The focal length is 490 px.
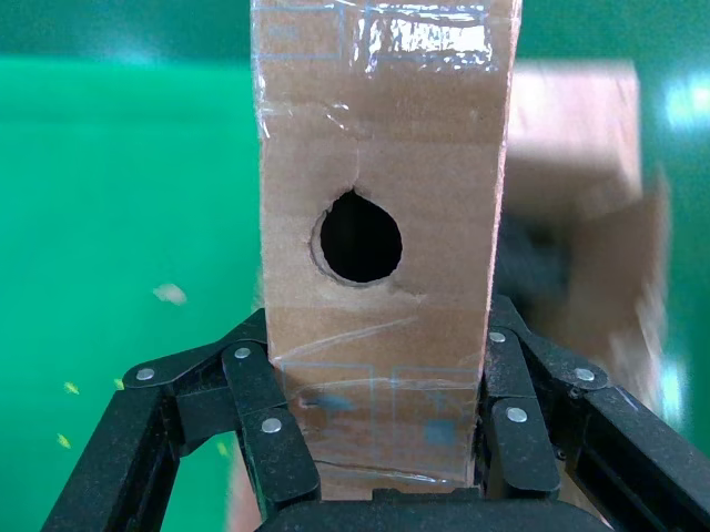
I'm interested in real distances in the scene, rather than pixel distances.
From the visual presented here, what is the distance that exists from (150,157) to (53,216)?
13.8 cm

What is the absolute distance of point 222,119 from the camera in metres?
0.566

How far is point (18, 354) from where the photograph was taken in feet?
1.923

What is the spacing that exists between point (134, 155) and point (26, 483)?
417mm

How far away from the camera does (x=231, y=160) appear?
1.855 feet

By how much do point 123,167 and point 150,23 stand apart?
0.169 meters

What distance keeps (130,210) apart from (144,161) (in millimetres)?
60

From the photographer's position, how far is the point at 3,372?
587 millimetres

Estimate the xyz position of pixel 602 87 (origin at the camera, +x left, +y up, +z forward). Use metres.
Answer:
(-0.268, 0.194, 0.514)

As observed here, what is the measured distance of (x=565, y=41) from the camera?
0.528 meters

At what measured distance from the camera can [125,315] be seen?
0.578 metres

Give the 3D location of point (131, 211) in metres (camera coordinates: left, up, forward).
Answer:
(0.263, 0.064, 0.576)

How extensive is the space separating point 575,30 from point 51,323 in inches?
27.25

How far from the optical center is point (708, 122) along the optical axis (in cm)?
52.1

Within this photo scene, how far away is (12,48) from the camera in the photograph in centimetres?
57.8

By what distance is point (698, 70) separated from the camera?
0.520 m

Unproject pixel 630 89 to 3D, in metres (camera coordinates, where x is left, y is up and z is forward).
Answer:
(-0.302, 0.194, 0.520)

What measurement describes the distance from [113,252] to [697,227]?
26.36 inches
